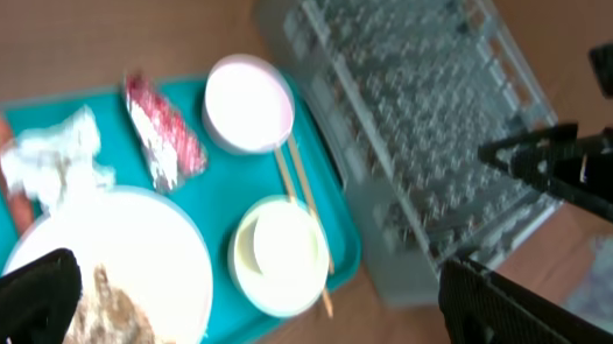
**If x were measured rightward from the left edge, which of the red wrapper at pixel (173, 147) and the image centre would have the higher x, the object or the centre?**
The centre.

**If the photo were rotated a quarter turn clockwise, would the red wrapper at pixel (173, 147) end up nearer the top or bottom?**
Top.

